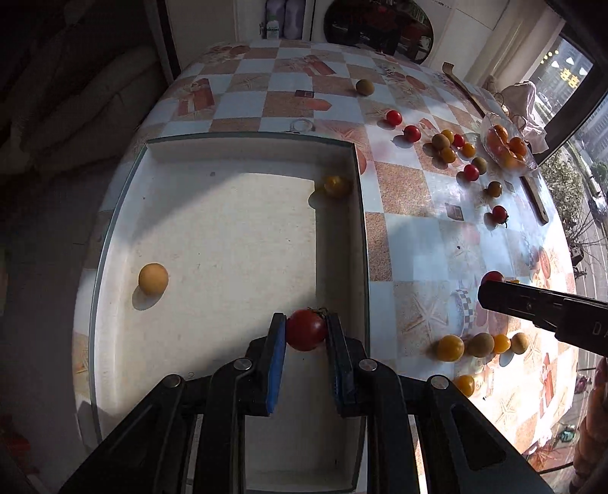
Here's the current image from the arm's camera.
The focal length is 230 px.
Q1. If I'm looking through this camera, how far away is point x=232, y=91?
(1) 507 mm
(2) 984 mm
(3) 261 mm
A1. (3) 261 mm

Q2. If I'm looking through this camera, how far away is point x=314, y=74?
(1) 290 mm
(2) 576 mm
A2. (1) 290 mm

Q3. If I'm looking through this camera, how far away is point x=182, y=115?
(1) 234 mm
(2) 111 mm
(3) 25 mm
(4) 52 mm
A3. (1) 234 mm

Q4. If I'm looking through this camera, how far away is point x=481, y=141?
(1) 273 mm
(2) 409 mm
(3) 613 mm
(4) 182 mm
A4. (1) 273 mm

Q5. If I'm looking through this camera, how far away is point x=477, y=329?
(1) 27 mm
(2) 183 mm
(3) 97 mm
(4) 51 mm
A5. (2) 183 mm

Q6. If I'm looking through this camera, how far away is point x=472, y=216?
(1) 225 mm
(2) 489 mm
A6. (1) 225 mm

